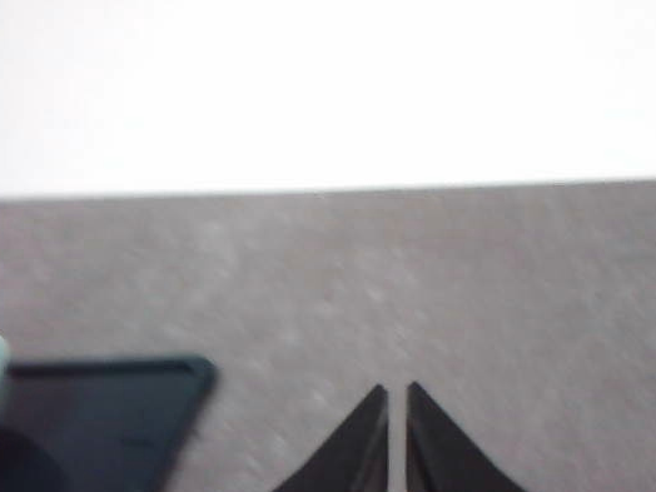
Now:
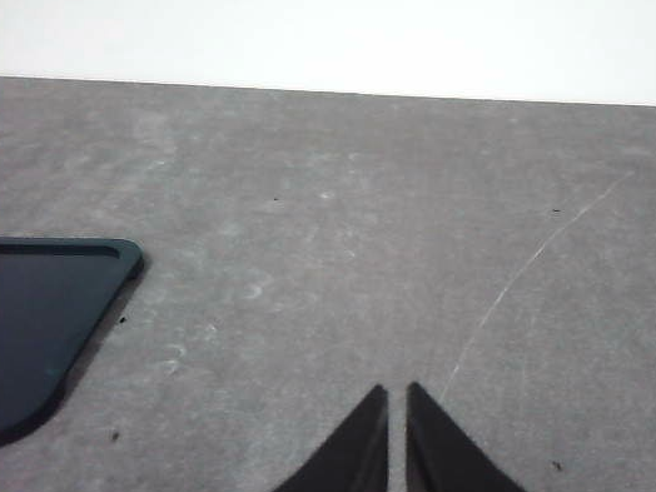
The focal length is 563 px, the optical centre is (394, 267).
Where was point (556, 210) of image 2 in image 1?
[599, 296]
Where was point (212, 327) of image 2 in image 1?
[281, 439]
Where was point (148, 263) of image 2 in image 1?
[219, 377]
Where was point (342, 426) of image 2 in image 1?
on the gripper
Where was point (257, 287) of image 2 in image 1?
[319, 394]
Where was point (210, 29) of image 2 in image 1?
[261, 142]
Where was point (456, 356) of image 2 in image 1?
[512, 458]
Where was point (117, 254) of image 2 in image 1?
[190, 370]
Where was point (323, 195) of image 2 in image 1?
[373, 295]
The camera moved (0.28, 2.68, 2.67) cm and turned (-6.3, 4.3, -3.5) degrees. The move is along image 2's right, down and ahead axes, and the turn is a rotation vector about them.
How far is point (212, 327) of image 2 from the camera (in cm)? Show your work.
Match in image 1: (281, 439)
Lens distortion: small
With the camera's turn undone = (281, 439) rotated by (6.3, -4.3, 3.5) degrees = (231, 367)
Disparity in y = 367 - 327 = 40 px
Pixels from centre = 367 - 267 = 100 px
Depth = (focal length * move down - pixels from centre * move ahead) / disparity = (563 * 2.68 - 100 * 2.67) / 40 = (1508.84 - 267) / 40 = 1241.84 / 40 = 31.0 cm
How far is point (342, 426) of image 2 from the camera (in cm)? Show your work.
Match in image 1: it moves with the camera, so can't triangulate
Depth ~ 10.1 cm
